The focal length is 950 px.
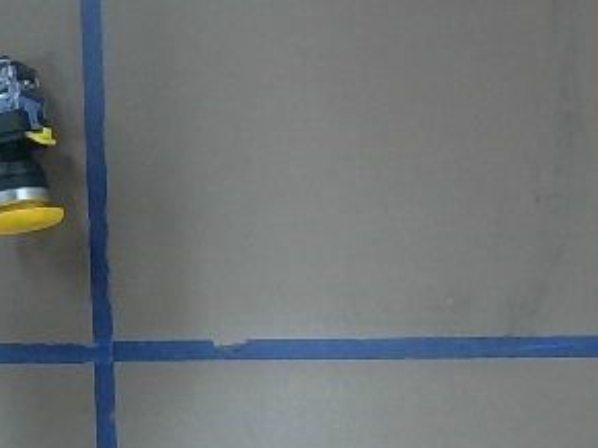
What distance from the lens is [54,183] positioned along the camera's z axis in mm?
467

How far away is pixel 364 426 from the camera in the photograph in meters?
0.440

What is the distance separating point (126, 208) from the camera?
461mm

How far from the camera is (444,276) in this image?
17.08 inches

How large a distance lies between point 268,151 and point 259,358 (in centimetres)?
9.7

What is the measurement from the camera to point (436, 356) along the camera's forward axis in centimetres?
43.4

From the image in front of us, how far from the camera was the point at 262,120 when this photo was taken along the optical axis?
1.472ft

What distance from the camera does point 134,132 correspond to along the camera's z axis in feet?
1.509

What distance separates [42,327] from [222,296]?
91 millimetres

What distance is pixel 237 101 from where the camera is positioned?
17.75 inches

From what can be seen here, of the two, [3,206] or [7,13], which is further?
[7,13]

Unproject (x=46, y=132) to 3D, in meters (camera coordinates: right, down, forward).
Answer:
(-0.114, -0.041, 0.446)

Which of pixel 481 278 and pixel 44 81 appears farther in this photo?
pixel 44 81

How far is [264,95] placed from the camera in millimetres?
448

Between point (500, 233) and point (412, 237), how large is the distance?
1.58 inches

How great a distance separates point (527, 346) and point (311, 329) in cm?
10.0

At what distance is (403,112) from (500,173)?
52mm

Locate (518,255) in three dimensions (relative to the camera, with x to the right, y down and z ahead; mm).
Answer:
(100, 14, 428)

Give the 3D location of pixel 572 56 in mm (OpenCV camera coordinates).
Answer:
(121, -74, 424)

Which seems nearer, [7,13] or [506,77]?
[506,77]

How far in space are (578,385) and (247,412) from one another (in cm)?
15.5
